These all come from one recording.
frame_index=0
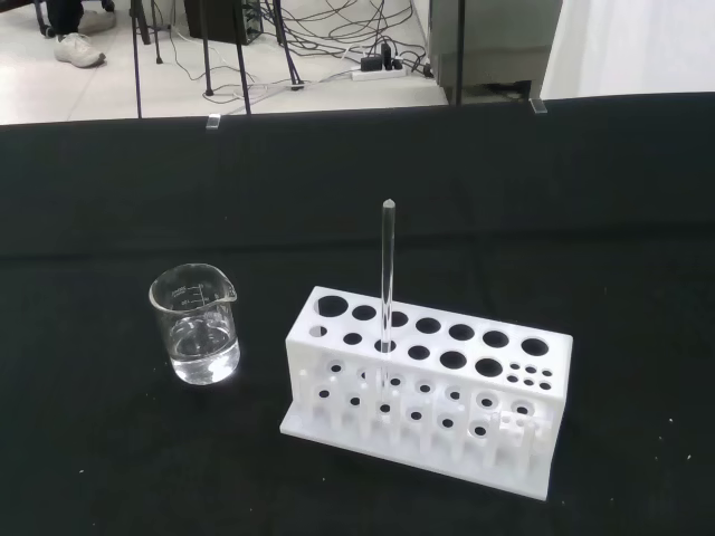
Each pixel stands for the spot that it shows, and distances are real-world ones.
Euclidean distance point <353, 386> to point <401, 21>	307.0 cm.
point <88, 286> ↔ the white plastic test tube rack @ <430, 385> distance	42.5 cm.
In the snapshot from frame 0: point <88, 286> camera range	76.3 cm.
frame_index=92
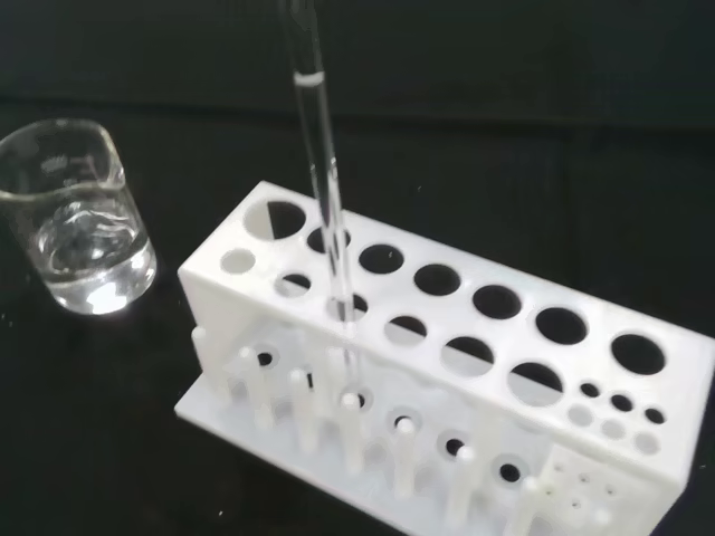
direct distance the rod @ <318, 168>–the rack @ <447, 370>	10.8 cm.
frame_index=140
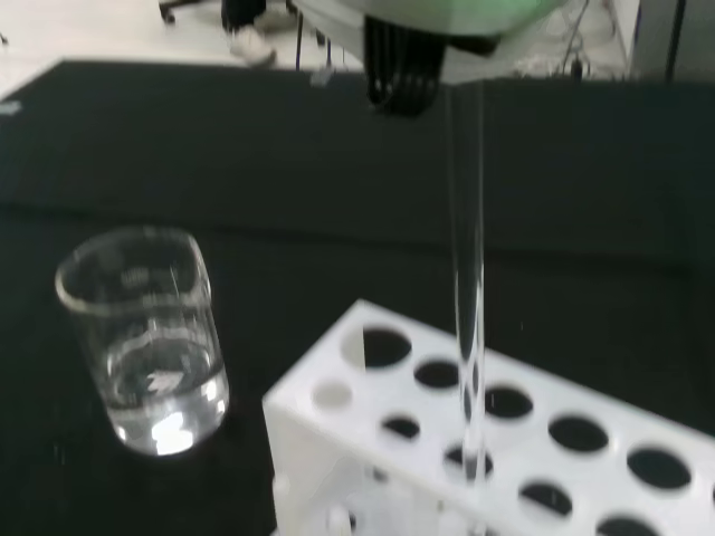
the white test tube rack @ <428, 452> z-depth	24.7 cm.
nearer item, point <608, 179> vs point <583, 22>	Point <608, 179>.
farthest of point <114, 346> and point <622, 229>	Point <622, 229>.
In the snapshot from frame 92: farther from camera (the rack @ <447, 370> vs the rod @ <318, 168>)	The rack.
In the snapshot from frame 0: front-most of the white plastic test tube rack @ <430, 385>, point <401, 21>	The white plastic test tube rack @ <430, 385>.
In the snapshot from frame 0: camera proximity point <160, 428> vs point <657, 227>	Point <160, 428>.
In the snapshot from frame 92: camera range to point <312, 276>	31.2 cm.
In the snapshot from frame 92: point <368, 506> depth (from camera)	32.4 cm.
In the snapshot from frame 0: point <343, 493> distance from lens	55.7 cm.
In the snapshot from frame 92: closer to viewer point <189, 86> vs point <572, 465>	Point <572, 465>.
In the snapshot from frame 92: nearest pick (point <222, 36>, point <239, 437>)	Point <239, 437>.
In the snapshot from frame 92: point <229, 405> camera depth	36.1 cm.
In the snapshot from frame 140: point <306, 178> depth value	59.6 cm.
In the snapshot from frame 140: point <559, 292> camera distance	45.6 cm.
